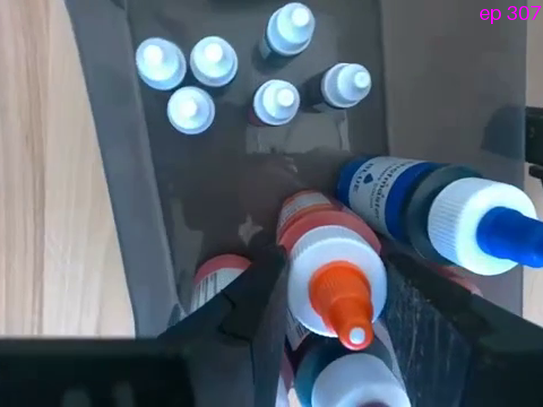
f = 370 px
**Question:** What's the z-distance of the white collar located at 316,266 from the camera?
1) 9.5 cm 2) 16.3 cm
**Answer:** 1

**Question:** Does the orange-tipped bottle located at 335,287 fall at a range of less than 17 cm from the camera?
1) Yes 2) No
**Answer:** 1

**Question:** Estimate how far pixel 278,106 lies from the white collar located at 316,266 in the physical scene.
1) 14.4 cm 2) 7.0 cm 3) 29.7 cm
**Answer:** 2

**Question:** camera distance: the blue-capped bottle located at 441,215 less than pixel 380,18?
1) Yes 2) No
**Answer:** 1

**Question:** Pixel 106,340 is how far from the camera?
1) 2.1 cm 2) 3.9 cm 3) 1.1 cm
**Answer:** 2

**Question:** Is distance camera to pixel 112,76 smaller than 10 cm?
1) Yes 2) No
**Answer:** 2

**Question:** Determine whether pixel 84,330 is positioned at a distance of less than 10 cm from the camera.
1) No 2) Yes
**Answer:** 1

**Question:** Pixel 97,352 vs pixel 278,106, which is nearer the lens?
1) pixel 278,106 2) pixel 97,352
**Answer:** 2

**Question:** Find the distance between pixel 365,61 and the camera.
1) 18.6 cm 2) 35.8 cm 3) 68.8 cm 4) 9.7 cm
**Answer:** 1

